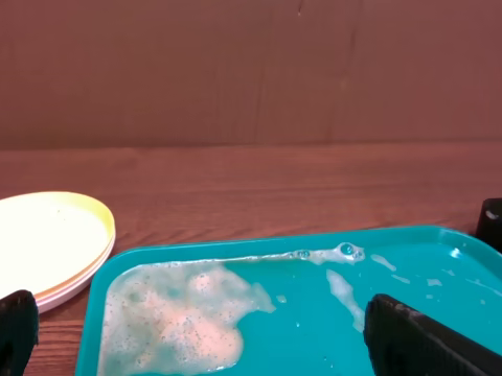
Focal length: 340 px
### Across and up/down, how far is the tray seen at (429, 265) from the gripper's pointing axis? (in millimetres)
It's 240 millimetres to the right and 157 millimetres down in the gripper's frame.

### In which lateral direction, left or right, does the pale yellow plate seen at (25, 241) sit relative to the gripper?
Left, no doubt.

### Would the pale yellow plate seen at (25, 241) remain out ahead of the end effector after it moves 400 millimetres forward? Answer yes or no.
no

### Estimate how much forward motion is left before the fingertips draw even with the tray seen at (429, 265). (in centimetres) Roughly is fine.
That'd be 21 centimetres.

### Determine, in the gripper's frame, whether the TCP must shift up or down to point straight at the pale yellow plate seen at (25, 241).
Move down.

